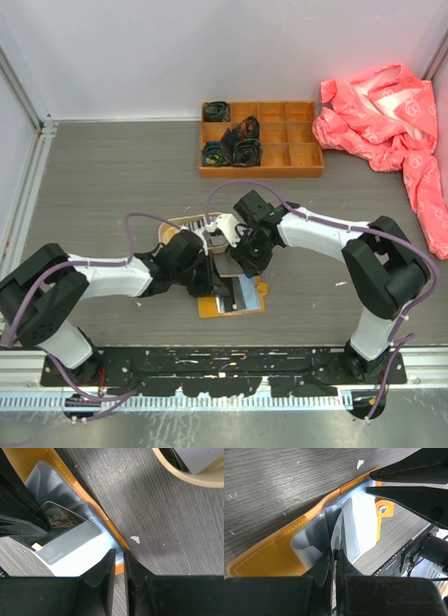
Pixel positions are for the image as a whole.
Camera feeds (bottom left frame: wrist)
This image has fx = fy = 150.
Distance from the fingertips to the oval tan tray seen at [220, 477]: 4.0 inches.
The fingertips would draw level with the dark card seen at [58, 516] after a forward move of 0.4 inches.
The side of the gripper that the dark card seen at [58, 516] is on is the left.
